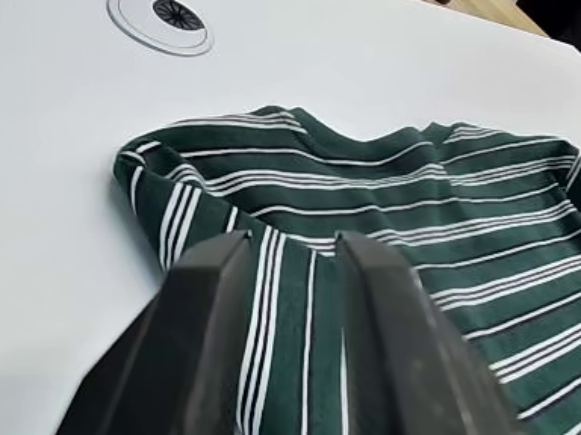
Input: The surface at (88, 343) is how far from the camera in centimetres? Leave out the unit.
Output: 13.7
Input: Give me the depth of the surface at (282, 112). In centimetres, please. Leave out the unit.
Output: 23.6
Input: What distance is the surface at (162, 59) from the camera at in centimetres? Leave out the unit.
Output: 23.0
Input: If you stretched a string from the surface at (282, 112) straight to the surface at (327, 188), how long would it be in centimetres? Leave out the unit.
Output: 5.0
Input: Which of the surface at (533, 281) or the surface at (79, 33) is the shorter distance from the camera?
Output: surface at (79, 33)
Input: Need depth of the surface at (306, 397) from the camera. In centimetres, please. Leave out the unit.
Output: 15.2
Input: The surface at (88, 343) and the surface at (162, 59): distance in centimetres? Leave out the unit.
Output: 15.1
